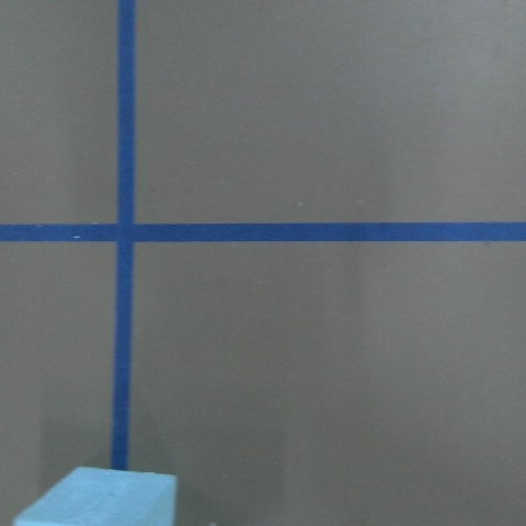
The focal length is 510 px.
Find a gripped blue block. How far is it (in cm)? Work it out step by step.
Pixel: (92, 498)
Edge pixels: (44, 496), (174, 496)
Size in the image = 174 - 44 = 130 px
Actual size: about 6.5 cm
Distance = focal length * actual size / size in the image = 510 * 6.5 / 130 = 25.5 cm
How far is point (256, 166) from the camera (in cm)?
27.8
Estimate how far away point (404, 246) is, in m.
0.273
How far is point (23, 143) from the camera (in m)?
0.288
